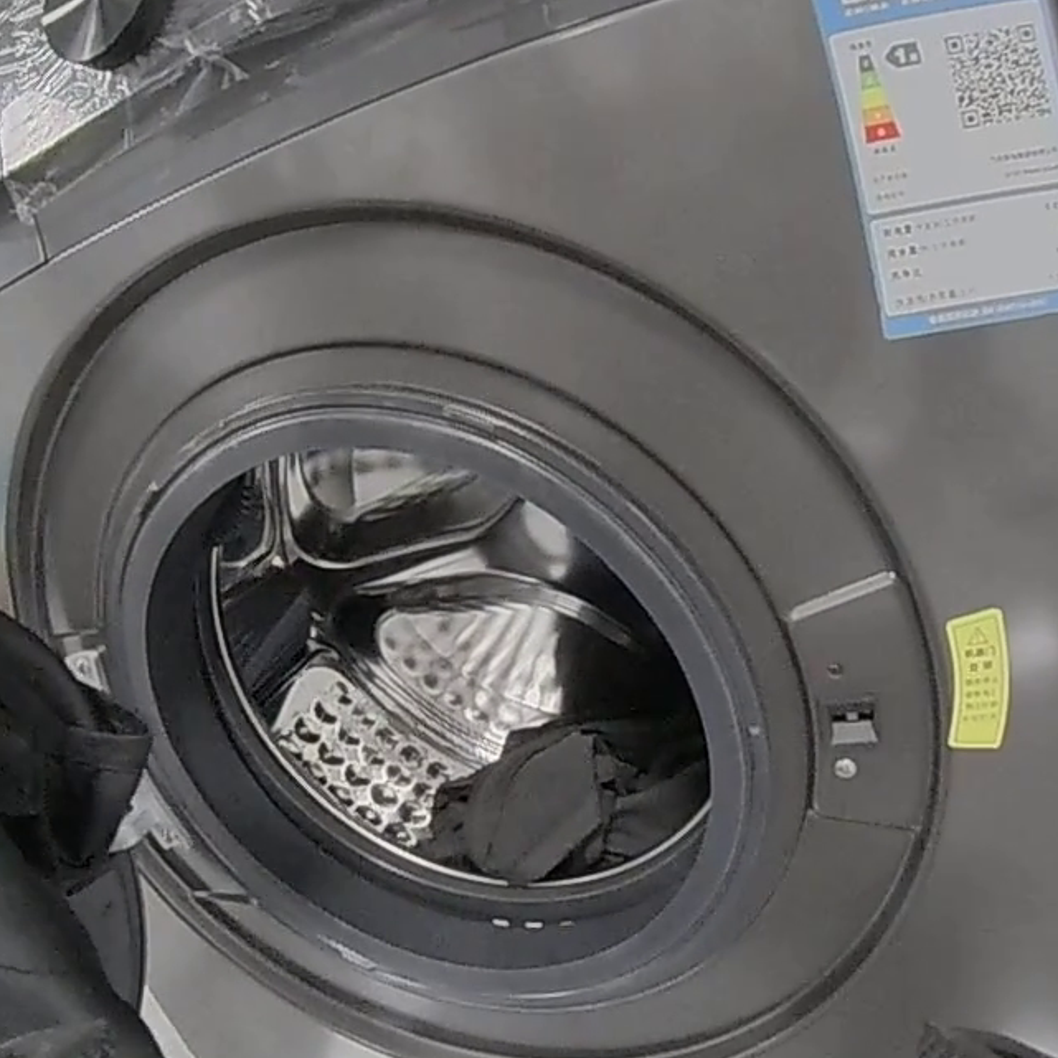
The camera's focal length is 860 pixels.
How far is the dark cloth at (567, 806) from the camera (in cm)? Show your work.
Physical size ~ 8.8 cm
Endpoints: (554, 725), (579, 875)
Size in the image = sqrt((579 - 554)**2 + (875 - 725)**2) = 152 px
Distance = focal length * physical size / size in the image = 860 * 8.8 / 152 = 49.8 cm
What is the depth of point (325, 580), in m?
0.735
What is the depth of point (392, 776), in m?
0.676
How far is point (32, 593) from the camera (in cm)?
43.0
